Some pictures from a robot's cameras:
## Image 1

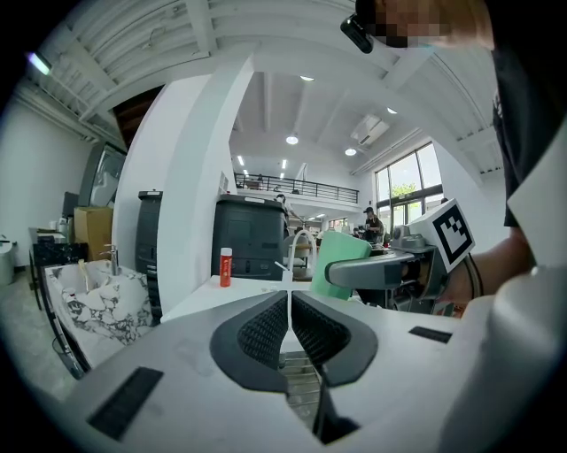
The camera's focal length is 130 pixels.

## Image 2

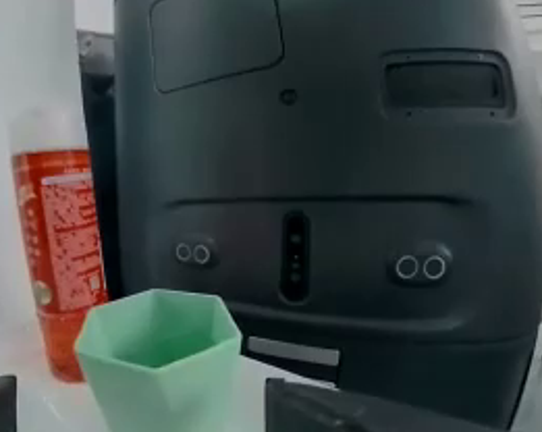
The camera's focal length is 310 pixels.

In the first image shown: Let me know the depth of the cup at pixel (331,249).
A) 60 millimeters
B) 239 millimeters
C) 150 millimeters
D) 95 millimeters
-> C
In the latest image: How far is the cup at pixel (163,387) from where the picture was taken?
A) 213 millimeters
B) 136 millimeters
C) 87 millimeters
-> C
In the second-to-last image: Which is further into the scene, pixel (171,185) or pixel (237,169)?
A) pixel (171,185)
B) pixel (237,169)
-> B
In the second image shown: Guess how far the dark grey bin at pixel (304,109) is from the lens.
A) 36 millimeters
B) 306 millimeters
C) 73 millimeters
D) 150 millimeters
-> B
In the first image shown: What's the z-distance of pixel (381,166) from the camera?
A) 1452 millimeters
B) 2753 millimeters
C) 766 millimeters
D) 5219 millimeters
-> D
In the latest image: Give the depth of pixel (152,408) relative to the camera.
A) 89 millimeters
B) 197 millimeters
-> A
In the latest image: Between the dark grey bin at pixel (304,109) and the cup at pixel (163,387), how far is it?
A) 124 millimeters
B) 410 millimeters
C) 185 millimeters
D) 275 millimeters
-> D
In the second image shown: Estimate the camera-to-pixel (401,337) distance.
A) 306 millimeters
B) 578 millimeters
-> A
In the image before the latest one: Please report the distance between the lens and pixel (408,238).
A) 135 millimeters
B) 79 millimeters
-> A
